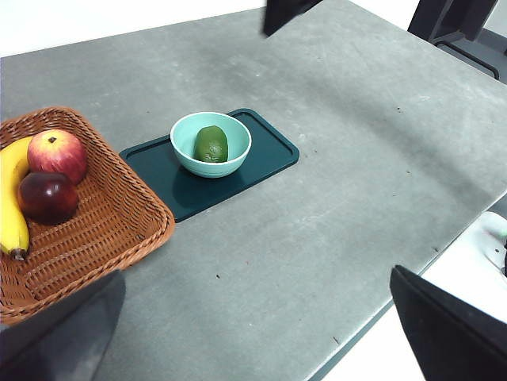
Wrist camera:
How wide should I open the fingers to get around the dark green avocado? A rough figure will do.
=> Best guess: 5 centimeters.
Can you tell how far the dark tray is from the camera? A rough figure will do.
=> Maybe 62 centimeters.
Which would the camera see as farther away: the teal bowl or the dark maroon fruit near (47, 198)?
=> That's the teal bowl.
